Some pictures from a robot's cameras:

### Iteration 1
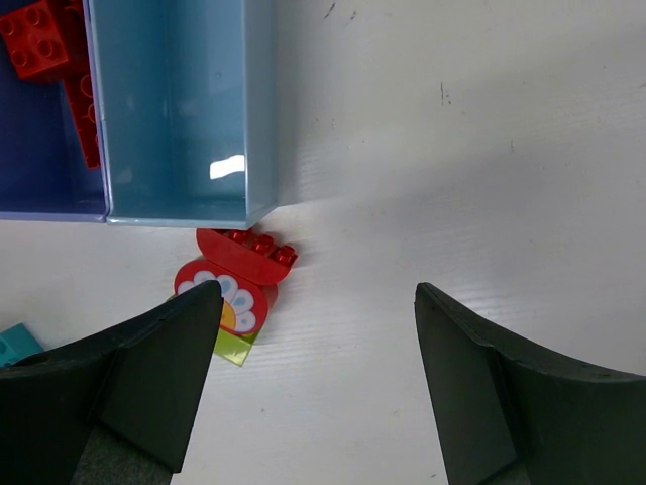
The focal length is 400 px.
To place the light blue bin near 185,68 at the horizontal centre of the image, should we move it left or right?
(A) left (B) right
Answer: (B)
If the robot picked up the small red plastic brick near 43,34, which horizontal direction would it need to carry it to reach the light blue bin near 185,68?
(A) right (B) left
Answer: (A)

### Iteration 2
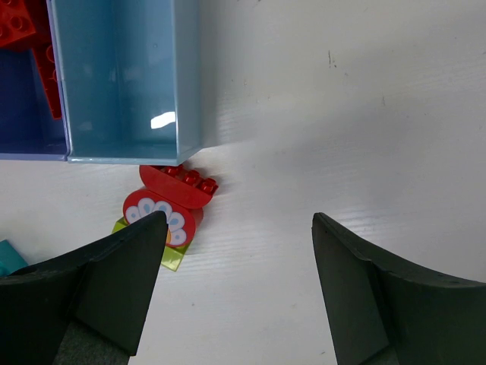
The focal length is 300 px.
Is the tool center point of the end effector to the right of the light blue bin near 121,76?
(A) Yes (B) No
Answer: (A)
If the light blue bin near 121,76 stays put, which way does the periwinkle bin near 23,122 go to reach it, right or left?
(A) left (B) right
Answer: (B)
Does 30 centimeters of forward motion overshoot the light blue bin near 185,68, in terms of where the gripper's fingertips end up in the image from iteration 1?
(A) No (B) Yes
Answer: (B)
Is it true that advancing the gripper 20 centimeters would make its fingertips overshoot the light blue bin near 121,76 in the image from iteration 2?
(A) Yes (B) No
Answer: (A)
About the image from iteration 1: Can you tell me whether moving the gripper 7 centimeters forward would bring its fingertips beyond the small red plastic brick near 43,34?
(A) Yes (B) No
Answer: (B)
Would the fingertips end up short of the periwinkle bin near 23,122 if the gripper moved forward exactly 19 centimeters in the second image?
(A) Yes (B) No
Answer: (B)
